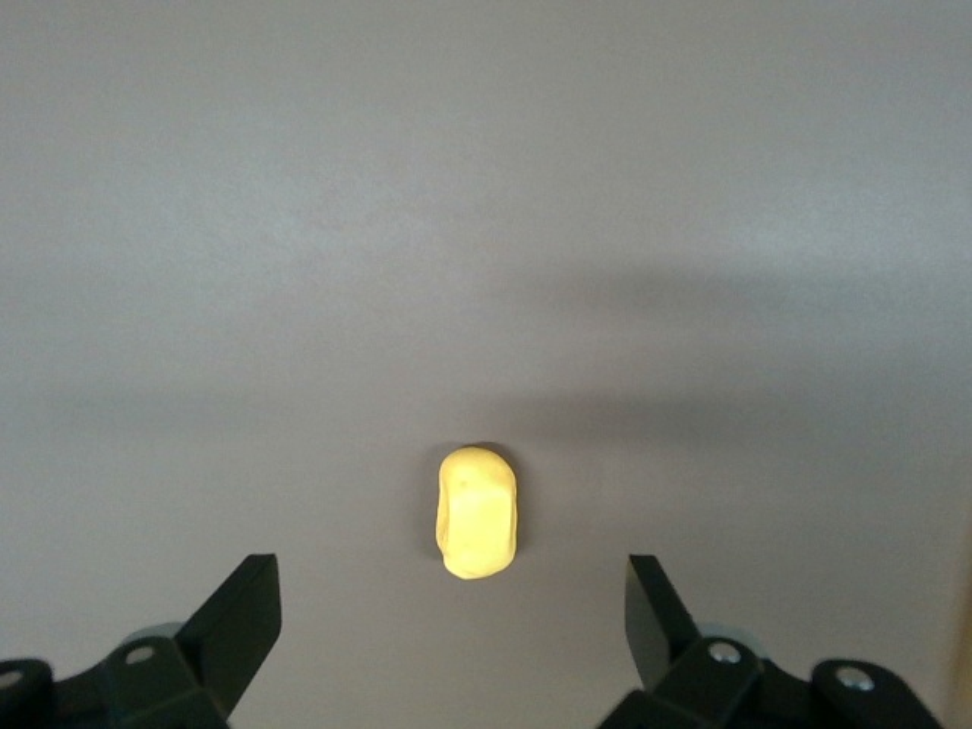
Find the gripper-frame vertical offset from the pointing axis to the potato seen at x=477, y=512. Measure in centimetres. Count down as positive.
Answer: 4.8
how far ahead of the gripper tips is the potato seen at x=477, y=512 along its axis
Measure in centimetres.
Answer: 21.3
